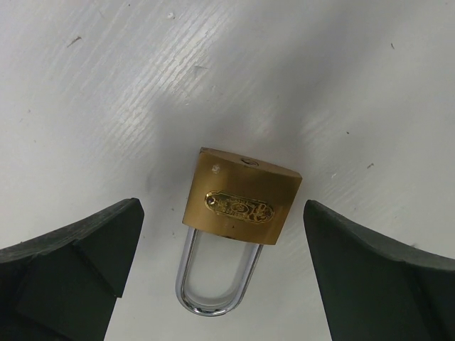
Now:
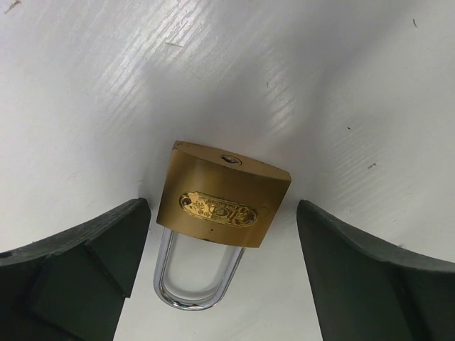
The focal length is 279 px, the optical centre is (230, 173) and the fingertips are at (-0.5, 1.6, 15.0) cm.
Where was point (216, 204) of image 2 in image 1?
[238, 202]
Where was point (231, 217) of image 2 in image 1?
[251, 214]
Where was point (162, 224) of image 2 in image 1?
[187, 223]
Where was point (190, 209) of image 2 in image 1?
[214, 207]
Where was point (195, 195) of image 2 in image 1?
[218, 193]
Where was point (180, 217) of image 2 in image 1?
[205, 215]
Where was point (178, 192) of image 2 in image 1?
[204, 191]
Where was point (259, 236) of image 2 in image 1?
[275, 233]
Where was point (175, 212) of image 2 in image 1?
[200, 210]
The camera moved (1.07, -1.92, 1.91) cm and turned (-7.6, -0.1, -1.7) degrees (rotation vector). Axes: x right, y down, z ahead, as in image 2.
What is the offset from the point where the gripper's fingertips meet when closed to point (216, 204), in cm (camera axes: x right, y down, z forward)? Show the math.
Same point in image 1: (238, 202)
Lens distortion: small
With the camera's turn undone = (238, 202) rotated by (7.6, 0.1, 1.7) degrees = (238, 165)
Disparity in y = 165 − 204 = -39 px
Pixels from centre = 165 − 173 = -8 px
Depth = (focal length × move down − pixels from centre × move ahead) / disparity = (279 × (-1.92) − (-8) × 1.91) / (-39) = (-535.68 − (-15.28)) / (-39) = -520.4 / (-39) = 13.3 cm
Right of the camera = (x − centre x) × depth / focal length = (216 − 230) × 13.3 / 279 = -0.7 cm
Down from the camera = (y − centre y) × depth / focal length = (204 − 173) × 13.3 / 279 = 1.5 cm
From the fingertips = (right, down, depth) − fingertips = (-0.7, 1.5, 13.3) − (-0.5, 1.6, 15.0) = (-0.2, -0.1, -1.7) cm
Between the fingers? maybe
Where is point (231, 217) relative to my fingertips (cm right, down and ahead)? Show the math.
Same point in image 1: (251, 214)
Lens distortion: small
With the camera's turn undone = (251, 214) rotated by (7.6, 0.1, 1.7) degrees = (251, 177)
Disparity in y = 177 − 217 = -40 px
Pixels from centre = 177 − 173 = 4 px
Depth = (focal length × move down − pixels from centre × move ahead) / disparity = (279 × (-1.92) − 4 × 1.91) / (-40) = (-535.68 − 7.64) / (-40) = -543.32 / (-40) = 13.6 cm
Right of the camera = (x − centre x) × depth / focal length = (231 − 230) × 13.6 / 279 = 0.0 cm
Down from the camera = (y − centre y) × depth / focal length = (217 − 173) × 13.6 / 279 = 2.1 cm
From the fingertips = (right, down, depth) − fingertips = (0.0, 2.1, 13.6) − (-0.5, 1.6, 15.0) = (0.5, 0.5, -1.4) cm
Between the fingers? yes
